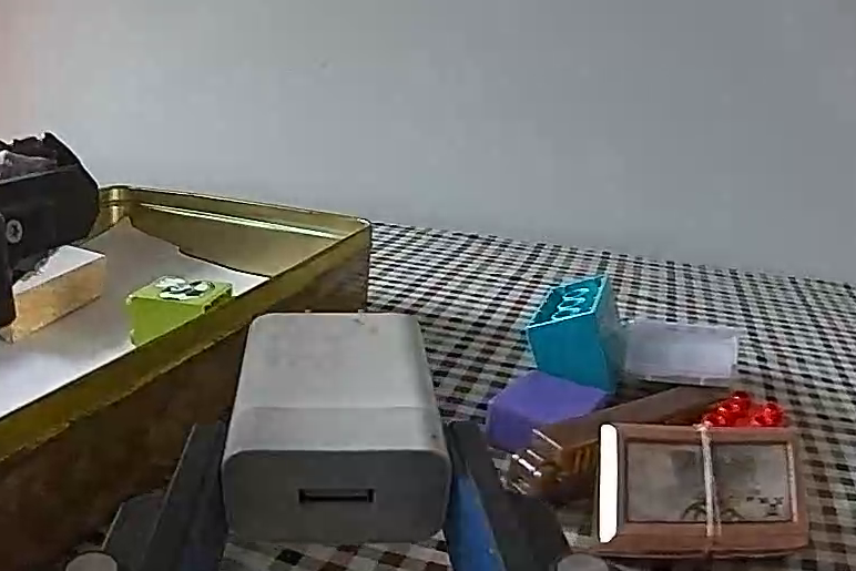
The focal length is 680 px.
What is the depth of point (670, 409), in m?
0.227
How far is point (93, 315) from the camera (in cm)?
35.0
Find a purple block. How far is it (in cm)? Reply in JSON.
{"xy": [535, 398], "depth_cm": 24.9}
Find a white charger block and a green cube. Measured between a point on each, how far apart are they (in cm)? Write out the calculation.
White charger block: at (337, 438), depth ≈ 10.3 cm
Green cube: at (165, 303), depth ≈ 29.2 cm
Difference in the image plane ≈ 7.3 cm
Depth difference = 29.2 - 10.3 = 18.9 cm
Distance = √(difference in the image plane² + depth difference²) = √(7.3² + 18.9²) = 20.3 cm
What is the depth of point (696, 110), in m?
0.482
